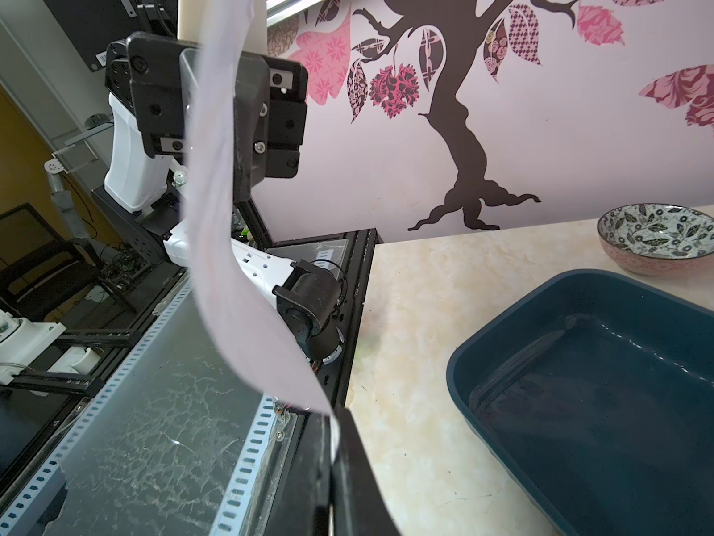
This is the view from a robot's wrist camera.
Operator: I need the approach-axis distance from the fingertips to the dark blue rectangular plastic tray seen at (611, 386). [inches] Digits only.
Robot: 6.8
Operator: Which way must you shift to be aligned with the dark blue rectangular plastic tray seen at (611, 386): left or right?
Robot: right
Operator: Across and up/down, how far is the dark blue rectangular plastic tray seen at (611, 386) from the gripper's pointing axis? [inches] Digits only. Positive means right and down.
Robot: [11.8, 6.8]
